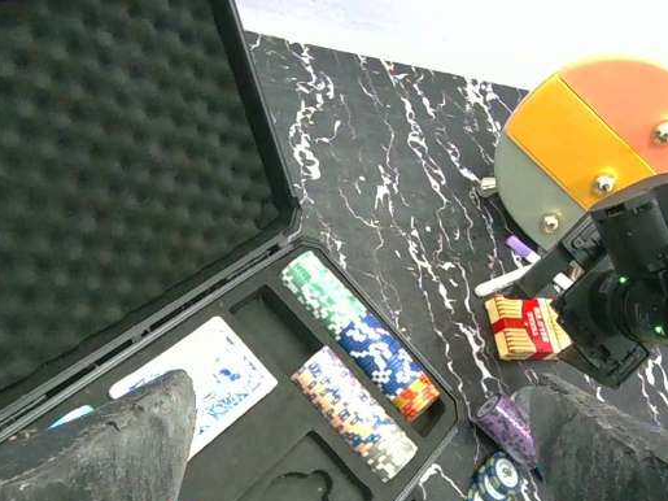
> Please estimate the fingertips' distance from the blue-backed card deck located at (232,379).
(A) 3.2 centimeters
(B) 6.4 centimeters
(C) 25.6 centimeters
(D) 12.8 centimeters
(C)
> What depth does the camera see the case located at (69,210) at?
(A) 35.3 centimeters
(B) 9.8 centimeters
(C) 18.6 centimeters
(A)
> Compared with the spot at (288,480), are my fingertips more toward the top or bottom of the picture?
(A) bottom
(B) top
(B)
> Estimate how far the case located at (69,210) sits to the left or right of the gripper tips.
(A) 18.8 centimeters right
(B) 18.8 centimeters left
(B)
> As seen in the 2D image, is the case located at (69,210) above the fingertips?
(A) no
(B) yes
(B)
